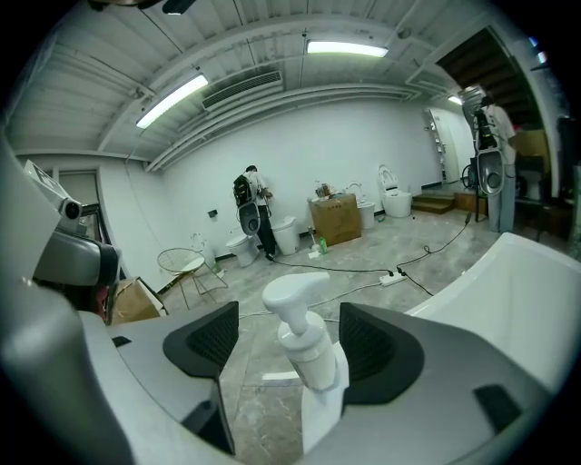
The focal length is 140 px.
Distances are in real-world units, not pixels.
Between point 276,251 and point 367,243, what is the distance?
1416 millimetres

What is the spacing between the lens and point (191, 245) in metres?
2.507

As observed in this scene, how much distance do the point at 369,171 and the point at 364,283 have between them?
2.306m

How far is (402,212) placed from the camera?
6.622 feet

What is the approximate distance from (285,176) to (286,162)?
0.881ft

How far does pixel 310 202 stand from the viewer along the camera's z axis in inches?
88.16

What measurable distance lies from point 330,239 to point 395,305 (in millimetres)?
1245

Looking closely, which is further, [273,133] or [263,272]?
[273,133]

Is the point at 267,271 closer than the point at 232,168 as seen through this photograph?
Yes

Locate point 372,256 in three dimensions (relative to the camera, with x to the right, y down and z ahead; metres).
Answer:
(0.917, 0.232, 1.331)

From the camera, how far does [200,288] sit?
69.07 inches

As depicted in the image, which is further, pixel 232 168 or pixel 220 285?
pixel 232 168

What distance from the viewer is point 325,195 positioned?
2.151m

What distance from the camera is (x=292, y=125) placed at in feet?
7.017

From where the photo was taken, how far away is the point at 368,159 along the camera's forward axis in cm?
224.2

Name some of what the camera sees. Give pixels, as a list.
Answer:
- white pump bottle [309, 355]
- wire chair [191, 268]

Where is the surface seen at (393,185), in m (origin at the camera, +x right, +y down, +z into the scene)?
(2.072, -0.966, 2.206)

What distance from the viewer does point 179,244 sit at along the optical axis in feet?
8.447
